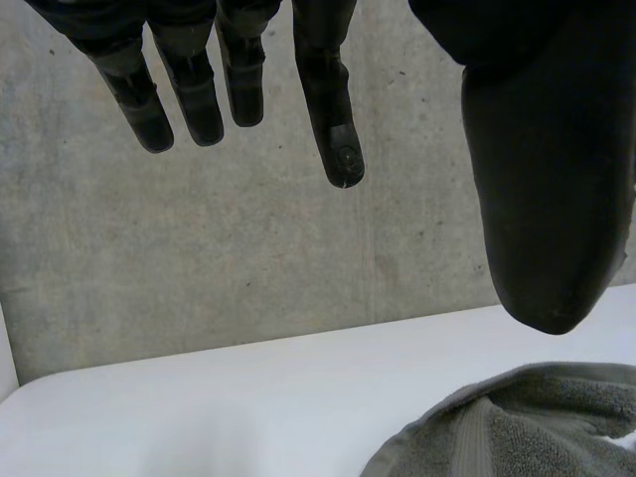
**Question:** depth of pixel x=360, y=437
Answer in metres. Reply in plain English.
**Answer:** Looking through the camera, pixel x=360, y=437 is about 0.41 m away.

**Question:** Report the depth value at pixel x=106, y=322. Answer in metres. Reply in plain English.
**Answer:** Seen from the camera, pixel x=106, y=322 lies at a depth of 0.61 m.

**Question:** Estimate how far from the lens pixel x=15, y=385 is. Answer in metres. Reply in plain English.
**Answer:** From the look of it, pixel x=15, y=385 is 0.57 m from the camera.

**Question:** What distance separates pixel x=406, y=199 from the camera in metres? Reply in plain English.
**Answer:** The z-distance from the camera to pixel x=406, y=199 is 0.68 m.

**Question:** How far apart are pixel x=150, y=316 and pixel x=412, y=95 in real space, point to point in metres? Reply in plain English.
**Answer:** The estimated distance from pixel x=412, y=95 to pixel x=150, y=316 is 0.56 m.

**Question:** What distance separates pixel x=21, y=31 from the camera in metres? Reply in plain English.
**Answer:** Measured from the camera, pixel x=21, y=31 is 0.53 m away.

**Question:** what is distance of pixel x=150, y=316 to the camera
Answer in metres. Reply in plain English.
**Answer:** The z-distance from the camera to pixel x=150, y=316 is 0.62 m.

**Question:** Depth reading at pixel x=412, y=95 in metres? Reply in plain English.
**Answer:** Relative to the camera, pixel x=412, y=95 sits at a depth of 0.65 m.

